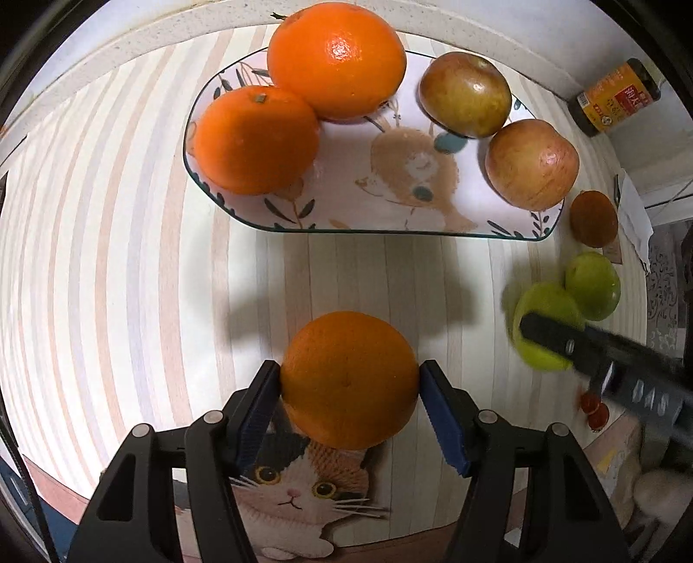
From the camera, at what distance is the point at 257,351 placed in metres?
0.138

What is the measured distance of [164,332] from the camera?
13.0 centimetres

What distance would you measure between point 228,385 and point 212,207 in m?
0.105

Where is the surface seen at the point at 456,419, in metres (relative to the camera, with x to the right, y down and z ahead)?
(0.033, 0.038, 0.070)

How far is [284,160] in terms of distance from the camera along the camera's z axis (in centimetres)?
10.3

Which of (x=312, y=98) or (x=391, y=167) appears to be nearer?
(x=312, y=98)

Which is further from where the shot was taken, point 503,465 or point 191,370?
point 191,370

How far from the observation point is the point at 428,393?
0.096 meters

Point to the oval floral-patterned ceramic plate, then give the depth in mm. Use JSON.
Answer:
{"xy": [346, 208], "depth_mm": 136}

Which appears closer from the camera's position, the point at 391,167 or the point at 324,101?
the point at 324,101

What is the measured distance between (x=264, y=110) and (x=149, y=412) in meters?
0.185

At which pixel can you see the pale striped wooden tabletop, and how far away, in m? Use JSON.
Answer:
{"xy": [129, 303], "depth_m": 0.126}

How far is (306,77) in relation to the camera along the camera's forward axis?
0.096 metres

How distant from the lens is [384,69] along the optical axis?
0.096m

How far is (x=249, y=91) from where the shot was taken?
88 millimetres

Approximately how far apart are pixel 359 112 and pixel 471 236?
0.092 m

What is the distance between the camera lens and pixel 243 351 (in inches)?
5.41

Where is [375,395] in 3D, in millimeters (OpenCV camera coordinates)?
(10, 37, 93)

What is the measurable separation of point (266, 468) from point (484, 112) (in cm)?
25.8
